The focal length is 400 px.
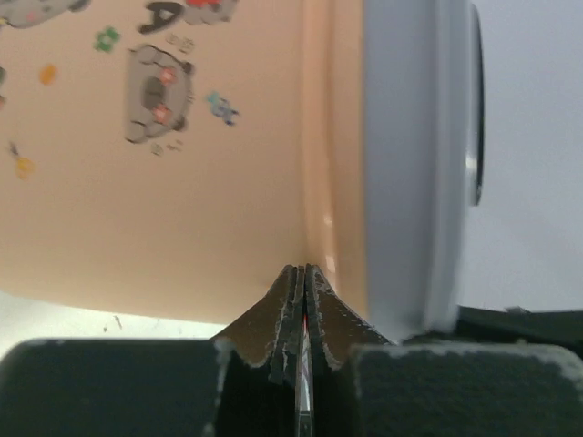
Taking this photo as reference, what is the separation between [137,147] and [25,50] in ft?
0.282

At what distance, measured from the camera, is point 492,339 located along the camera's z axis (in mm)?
153

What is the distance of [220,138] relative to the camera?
0.157 meters

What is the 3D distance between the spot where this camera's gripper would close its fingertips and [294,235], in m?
0.015

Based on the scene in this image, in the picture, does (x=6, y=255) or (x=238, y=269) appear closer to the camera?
(x=238, y=269)

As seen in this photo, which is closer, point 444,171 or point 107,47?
point 444,171

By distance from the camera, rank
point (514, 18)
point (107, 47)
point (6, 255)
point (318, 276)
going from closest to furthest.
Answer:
1. point (318, 276)
2. point (107, 47)
3. point (6, 255)
4. point (514, 18)

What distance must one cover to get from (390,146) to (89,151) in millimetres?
137

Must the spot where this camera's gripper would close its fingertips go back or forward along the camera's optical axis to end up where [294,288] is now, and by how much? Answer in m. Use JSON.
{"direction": "back", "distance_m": 0.034}

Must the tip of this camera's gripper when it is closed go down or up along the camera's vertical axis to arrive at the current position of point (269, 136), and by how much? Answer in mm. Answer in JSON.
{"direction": "up", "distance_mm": 50}

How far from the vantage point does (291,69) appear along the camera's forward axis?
0.140m

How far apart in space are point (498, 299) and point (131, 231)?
2.495 ft

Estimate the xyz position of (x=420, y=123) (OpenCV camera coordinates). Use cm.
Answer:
(4.2, -3.1, 12.9)

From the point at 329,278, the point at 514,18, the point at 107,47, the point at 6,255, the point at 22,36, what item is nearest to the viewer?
the point at 329,278

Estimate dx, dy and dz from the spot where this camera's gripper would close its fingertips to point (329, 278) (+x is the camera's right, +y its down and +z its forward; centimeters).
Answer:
(1.0, 0.3, 0.3)

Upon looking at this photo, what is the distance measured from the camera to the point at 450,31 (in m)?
0.123

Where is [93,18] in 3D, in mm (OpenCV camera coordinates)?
(-90, -91, 183)

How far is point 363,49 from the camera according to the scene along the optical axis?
5.06 inches

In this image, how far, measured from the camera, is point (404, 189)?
0.137 metres

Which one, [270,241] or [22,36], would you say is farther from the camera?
[22,36]

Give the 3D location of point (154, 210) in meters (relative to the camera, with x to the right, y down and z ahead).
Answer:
(-0.061, -0.003, 0.178)

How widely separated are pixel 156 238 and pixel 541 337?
16.7cm

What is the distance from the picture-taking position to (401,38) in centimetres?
12.6

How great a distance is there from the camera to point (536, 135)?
27.35 inches

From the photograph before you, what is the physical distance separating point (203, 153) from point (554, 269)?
77.2 centimetres

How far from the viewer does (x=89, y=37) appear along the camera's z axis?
18.2 centimetres
